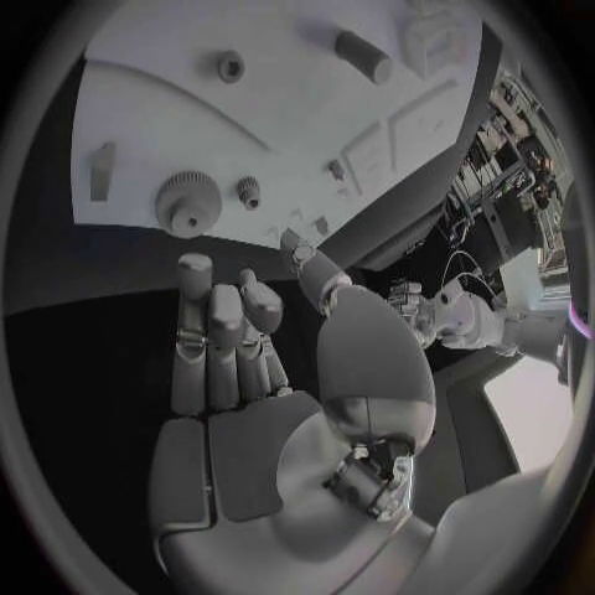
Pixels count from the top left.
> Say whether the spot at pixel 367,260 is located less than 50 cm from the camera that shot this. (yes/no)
no
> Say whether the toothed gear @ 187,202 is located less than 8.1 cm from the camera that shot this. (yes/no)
no
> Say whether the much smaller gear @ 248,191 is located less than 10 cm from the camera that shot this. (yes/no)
no
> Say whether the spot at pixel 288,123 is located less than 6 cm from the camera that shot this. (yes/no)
no
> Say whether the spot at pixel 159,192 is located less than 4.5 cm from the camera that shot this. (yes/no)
no
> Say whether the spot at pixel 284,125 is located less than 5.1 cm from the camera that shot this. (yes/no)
no
